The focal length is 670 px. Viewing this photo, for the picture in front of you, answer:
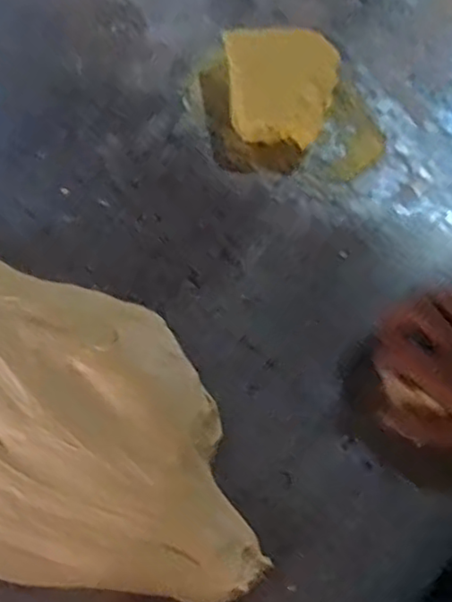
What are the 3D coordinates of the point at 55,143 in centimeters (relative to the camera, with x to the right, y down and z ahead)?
(-13.5, -11.8, 56.0)

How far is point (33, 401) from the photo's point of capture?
44.7 cm

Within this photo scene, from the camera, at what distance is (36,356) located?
0.462 m

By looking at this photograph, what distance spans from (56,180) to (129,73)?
0.342 ft

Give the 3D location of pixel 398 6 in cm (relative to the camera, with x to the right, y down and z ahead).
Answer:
(13.7, -22.8, 62.5)

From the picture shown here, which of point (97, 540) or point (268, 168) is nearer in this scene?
point (97, 540)

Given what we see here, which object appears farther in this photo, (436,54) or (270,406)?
(436,54)

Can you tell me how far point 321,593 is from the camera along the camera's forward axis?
44.9cm

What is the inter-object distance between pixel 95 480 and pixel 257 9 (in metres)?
0.406

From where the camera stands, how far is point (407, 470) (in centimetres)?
48.0

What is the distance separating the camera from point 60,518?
1.417 ft

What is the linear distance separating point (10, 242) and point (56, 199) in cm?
5.0

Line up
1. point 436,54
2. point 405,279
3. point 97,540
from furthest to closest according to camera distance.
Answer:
1. point 436,54
2. point 405,279
3. point 97,540

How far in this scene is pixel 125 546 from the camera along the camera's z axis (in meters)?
0.427

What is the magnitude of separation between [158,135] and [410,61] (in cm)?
21.2

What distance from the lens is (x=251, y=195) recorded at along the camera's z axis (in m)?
0.549

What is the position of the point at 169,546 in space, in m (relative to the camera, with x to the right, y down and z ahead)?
(-0.038, 0.167, 0.431)

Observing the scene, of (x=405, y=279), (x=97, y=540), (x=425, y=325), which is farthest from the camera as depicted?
(x=405, y=279)

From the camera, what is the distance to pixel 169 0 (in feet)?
2.017

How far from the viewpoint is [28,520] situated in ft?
1.419

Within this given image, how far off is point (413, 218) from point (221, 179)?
0.152 meters

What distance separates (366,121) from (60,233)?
10.10 inches

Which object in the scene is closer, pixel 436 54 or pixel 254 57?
pixel 254 57
